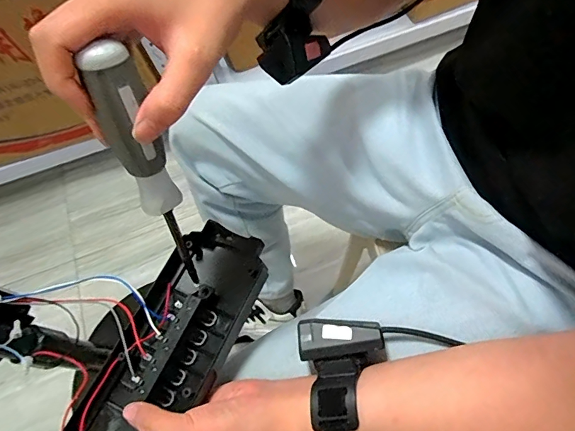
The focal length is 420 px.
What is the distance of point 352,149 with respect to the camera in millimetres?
483

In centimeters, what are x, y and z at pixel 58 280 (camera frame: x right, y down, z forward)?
(-56.9, 16.0, 113.3)

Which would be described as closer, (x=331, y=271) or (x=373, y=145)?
(x=373, y=145)

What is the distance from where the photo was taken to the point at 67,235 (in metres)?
1.181

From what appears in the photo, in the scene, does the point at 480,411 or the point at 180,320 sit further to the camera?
the point at 180,320

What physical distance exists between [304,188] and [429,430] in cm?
30.1

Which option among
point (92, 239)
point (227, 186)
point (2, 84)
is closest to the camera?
point (227, 186)

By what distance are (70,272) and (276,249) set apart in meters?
0.656

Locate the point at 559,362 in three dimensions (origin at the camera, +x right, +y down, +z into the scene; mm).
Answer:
(181, 97, 267)

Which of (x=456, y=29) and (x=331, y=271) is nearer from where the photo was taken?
(x=456, y=29)

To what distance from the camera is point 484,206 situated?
36.6 cm

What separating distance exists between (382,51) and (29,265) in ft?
3.354

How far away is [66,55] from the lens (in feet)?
0.733

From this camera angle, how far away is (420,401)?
0.303 metres

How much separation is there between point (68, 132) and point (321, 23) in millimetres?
868

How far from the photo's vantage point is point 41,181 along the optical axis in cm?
127.3

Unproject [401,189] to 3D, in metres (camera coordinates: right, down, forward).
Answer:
(0.123, -0.028, 0.443)

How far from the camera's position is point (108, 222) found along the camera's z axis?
118.3 cm

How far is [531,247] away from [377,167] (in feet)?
0.595

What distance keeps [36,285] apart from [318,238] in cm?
71.2

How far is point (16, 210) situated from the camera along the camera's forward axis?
49.09 inches

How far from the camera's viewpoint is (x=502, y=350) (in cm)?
29.9

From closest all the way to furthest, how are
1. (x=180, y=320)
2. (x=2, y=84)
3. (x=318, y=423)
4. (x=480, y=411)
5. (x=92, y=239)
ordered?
1. (x=480, y=411)
2. (x=318, y=423)
3. (x=180, y=320)
4. (x=2, y=84)
5. (x=92, y=239)
